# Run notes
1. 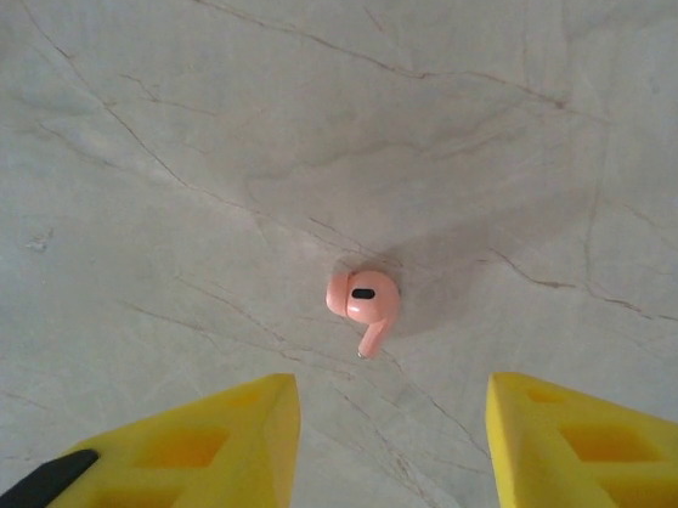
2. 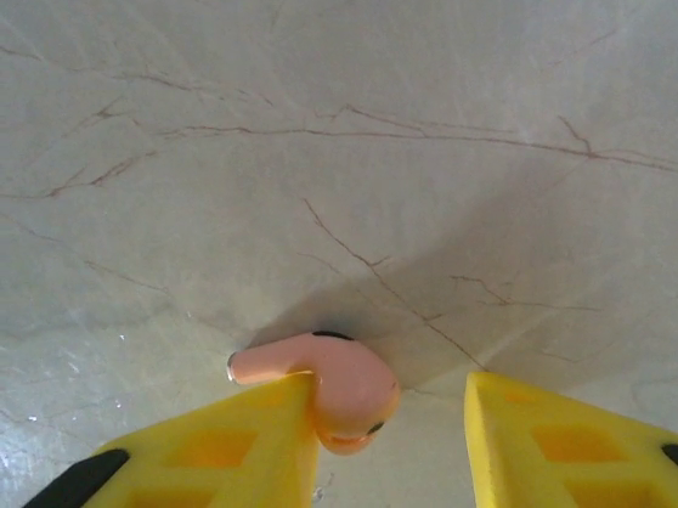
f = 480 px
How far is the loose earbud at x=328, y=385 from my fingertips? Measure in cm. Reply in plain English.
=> Distance from the fingertips to the loose earbud at x=328, y=385: 1.5 cm.
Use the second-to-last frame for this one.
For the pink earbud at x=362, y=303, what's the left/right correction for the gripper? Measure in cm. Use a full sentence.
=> The arm's lateral step to align the jaws with the pink earbud at x=362, y=303 is 0.8 cm left.
